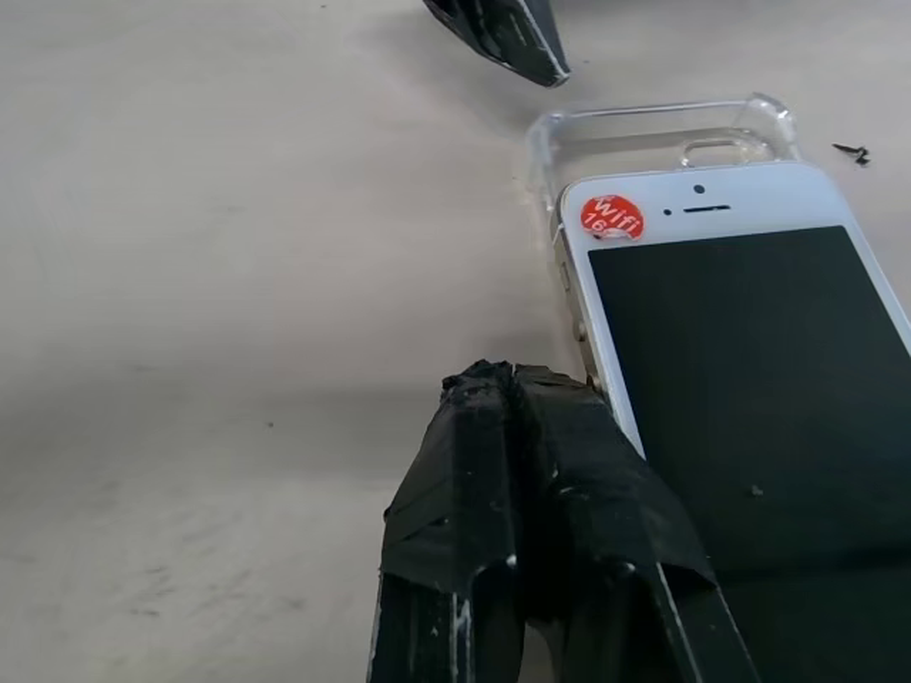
Question: Can you estimate how wide the red sticker @ column 608, row 216 actually is? Give it in mm.
Answer: It's about 12 millimetres across.

Question: Depth of the red sticker @ column 608, row 216 from the viewer? Give it in mm.
Answer: Its depth is about 101 millimetres.

